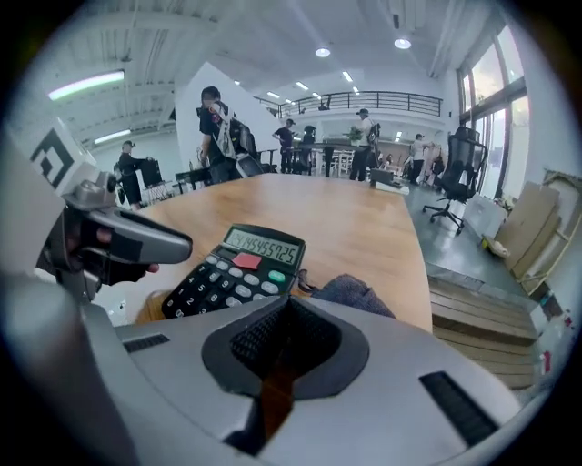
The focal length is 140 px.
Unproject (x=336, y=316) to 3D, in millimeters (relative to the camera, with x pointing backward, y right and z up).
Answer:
(-73, 27, -52)

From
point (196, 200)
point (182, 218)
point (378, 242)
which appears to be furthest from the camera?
point (196, 200)

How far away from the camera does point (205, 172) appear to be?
1.459 m

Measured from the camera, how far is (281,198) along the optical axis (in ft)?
1.464

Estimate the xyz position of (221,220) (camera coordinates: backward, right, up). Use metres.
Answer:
(-0.309, -0.168, 0.022)

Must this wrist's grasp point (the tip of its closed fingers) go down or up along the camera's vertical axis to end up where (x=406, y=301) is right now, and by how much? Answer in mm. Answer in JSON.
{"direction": "down", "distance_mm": 28}

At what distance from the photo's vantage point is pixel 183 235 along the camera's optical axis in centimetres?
11.4

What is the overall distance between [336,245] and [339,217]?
11.5 centimetres

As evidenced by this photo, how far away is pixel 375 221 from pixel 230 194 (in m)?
0.533

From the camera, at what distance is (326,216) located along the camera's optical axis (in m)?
0.319

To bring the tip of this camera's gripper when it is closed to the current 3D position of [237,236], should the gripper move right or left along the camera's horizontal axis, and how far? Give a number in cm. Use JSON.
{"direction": "left", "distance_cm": 6.4}

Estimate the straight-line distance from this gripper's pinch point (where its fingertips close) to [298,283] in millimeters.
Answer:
45

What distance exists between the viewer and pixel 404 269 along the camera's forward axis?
15.9cm

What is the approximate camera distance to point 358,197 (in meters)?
0.455

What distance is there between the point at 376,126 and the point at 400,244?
3170mm

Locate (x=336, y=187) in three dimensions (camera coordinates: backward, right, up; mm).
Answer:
(-615, 216, 203)

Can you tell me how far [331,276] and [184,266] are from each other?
0.694 feet

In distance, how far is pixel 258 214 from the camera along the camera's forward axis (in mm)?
338

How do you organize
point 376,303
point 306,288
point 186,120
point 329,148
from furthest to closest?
1. point 186,120
2. point 329,148
3. point 306,288
4. point 376,303

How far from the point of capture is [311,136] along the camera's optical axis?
228.7cm

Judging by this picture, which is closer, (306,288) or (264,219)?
(306,288)

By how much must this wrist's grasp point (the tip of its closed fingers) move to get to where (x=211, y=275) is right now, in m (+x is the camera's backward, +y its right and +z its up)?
(-0.026, -0.080, 0.004)

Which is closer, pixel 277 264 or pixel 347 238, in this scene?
pixel 277 264

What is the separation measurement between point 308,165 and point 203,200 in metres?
2.469

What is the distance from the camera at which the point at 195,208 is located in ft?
1.311

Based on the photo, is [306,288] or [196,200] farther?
[196,200]

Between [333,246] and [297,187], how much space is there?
432 millimetres
